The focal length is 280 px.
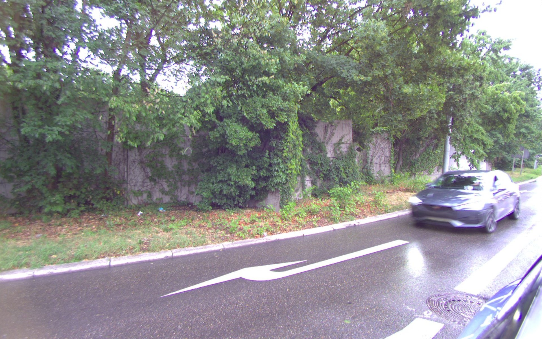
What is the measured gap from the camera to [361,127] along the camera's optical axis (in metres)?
14.6

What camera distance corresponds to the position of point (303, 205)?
873cm

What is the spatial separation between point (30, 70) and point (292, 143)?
231 inches

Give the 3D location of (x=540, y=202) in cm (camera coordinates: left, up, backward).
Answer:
(-1145, -145, -1174)

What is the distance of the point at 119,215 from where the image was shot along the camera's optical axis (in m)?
7.26

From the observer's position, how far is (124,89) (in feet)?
18.1

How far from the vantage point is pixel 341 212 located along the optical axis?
7627mm

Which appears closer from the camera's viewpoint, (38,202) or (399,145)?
(38,202)

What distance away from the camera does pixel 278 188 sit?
835cm

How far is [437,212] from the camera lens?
22.6 ft

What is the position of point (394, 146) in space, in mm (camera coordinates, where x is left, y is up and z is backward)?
(-7026, 1033, -15440)

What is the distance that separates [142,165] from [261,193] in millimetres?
3897

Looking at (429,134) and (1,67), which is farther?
(429,134)

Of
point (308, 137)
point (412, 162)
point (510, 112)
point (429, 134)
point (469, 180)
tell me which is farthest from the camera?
point (510, 112)

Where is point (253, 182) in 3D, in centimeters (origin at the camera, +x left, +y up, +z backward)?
(38, -45, -784)

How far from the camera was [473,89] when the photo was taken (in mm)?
15103

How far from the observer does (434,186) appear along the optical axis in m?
8.03

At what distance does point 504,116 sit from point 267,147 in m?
25.0

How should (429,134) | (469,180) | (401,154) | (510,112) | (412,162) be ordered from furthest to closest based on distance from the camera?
(510,112)
(412,162)
(401,154)
(429,134)
(469,180)

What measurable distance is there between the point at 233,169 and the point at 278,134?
1.64 meters

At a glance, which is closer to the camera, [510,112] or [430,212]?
[430,212]

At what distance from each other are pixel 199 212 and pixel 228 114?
275 centimetres

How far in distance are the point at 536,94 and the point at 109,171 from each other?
4175 cm
